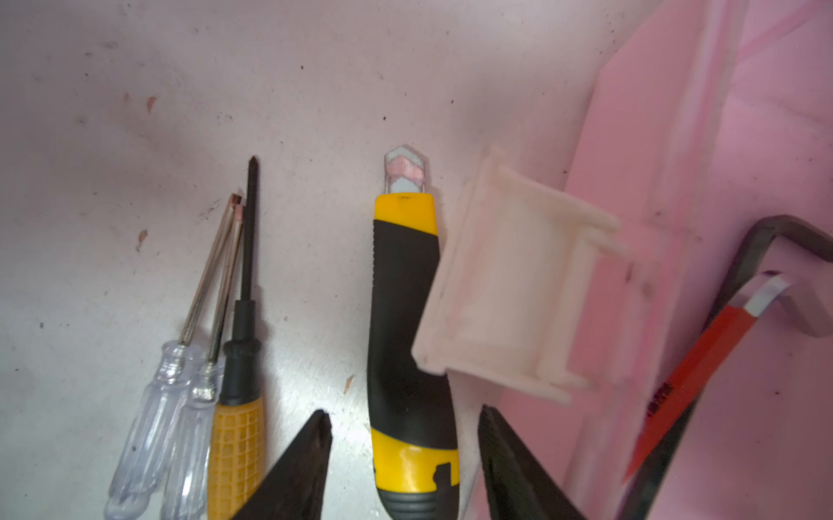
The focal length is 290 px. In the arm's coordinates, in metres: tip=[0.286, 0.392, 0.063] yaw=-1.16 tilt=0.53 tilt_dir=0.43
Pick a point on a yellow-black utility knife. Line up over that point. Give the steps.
Yellow-black utility knife: pixel (406, 315)
Spot straight below the gripper: (397, 387)
Gap right in the picture ≈ 0.004 m
Gap up in the picture ≈ 0.029 m
Picture right, in the arm's axes = (cos(yaw), sin(yaw)) = (cos(-1.16), sin(-1.16)) = (0.399, -0.917)
Picture up, in the arm's axes = (-sin(yaw), cos(yaw)) = (0.917, 0.399)
Move = gap right × picture right + gap up × picture up = 0.004 × (0.399, -0.917) + 0.029 × (0.917, 0.399) = (0.028, 0.008) m
New position = tip + move = (0.286, 0.392) + (0.028, 0.008) = (0.314, 0.400) m
Distance to move = √(0.028² + 0.008²) = 0.029 m
Lined up to begin with (within 0.02 m)? 0.029 ≥ 0.02, so no
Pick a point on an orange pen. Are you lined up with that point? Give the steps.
Orange pen: pixel (690, 382)
Spot straight below the gripper: (397, 387)
Gap right in the picture ≈ 0.131 m
Gap up in the picture ≈ 0.001 m
Picture right, in the arm's axes = (cos(yaw), sin(yaw)) = (cos(-1.16), sin(-1.16)) = (0.399, -0.917)
Picture up, in the arm's axes = (-sin(yaw), cos(yaw)) = (0.917, 0.399)
Move = gap right × picture right + gap up × picture up = 0.131 × (0.399, -0.917) + 0.001 × (0.917, 0.399) = (0.053, -0.120) m
New position = tip + move = (0.286, 0.392) + (0.053, -0.120) = (0.339, 0.272) m
Distance to move = √(0.053² + (-0.120)²) = 0.131 m
Lined up (within 0.02 m)? 0.131 ≥ 0.02, so no
